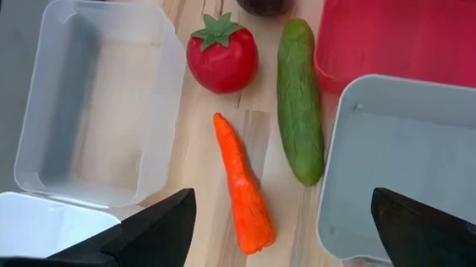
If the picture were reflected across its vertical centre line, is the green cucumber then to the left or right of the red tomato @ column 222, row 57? Left.
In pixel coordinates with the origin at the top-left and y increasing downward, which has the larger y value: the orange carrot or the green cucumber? The orange carrot.
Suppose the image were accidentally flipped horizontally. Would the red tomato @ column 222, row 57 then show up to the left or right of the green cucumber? Right.
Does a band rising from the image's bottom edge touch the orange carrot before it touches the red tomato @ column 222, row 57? Yes.
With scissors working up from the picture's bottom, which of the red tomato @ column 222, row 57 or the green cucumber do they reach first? The green cucumber.
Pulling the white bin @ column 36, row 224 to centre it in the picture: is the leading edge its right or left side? Right.
